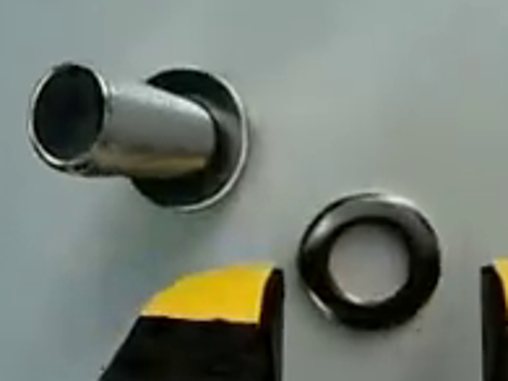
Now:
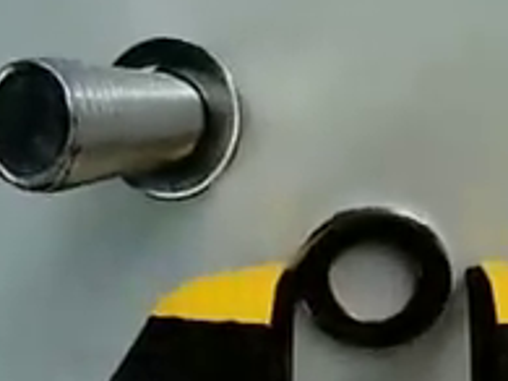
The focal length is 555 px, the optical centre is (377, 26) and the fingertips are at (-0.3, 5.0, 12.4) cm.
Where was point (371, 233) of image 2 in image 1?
[364, 216]
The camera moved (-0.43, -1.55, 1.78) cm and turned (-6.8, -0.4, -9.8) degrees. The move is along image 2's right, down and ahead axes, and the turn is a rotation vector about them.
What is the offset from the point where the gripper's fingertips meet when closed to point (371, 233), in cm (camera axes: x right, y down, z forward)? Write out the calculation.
In image 1: (364, 216)
Lens distortion: large, but it has little effect on this depth
Corrected for the turn = (364, 216) rotated by (6.8, 0.4, 9.8) degrees = (343, 141)
Parallax in y = 141 - 233 = -92 px
Pixels from centre = 141 - 26 = 115 px
Depth = (focal length * move down - pixels from centre * move ahead) / parallax = (555 * (-1.55) - 115 * 1.78) / (-92) = (-860.25 - 204.7) / (-92) = -1064.95 / (-92) = 11.6 cm
Right of the camera ~ -0.1 cm
Down from the camera ~ 4.5 cm
From the fingertips = (right, down, depth) - fingertips = (-0.1, 4.5, 11.6) - (-0.3, 5.0, 12.4) = (0.2, -0.5, -0.8) cm
If I closed now, would that point be between the fingertips? yes
